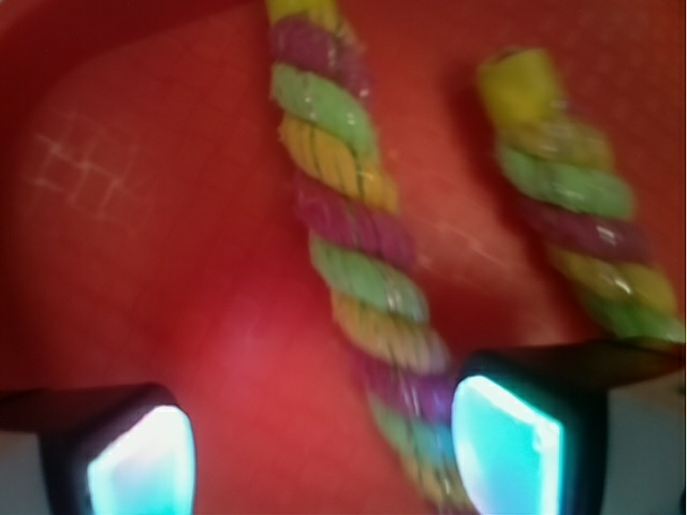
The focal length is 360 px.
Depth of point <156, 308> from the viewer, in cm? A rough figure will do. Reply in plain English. Point <156, 308> lies at roughly 8 cm from the camera.
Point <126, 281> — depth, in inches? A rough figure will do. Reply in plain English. In camera coordinates, point <126, 281> has a depth of 3 in.
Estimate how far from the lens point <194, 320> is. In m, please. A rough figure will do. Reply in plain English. In camera coordinates, point <194, 320> has a depth of 0.08 m.
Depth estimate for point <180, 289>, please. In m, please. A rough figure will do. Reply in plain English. The estimated depth of point <180, 289> from the camera is 0.08 m.
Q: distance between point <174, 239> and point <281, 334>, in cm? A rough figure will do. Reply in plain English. The direct distance between point <174, 239> and point <281, 334> works out to 3 cm.
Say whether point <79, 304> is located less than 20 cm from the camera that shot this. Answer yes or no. Yes
